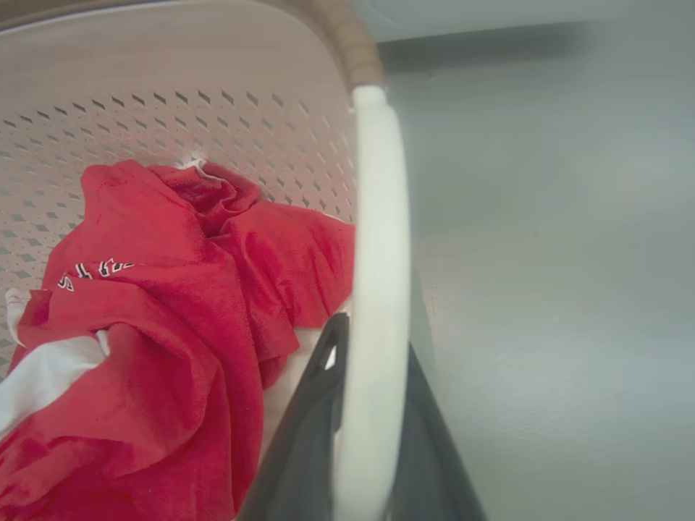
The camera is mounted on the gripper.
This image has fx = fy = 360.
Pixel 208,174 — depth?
191 mm
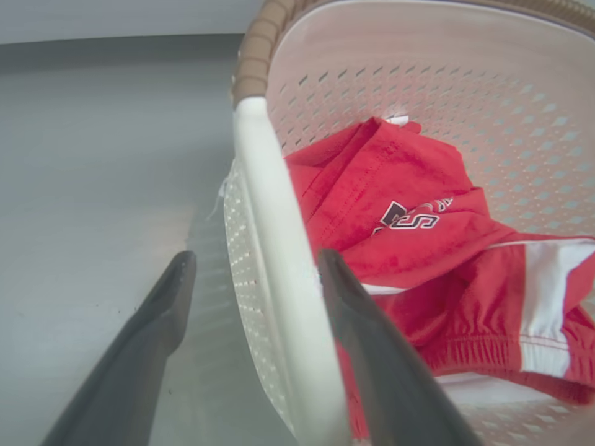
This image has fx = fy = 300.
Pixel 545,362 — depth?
138 mm
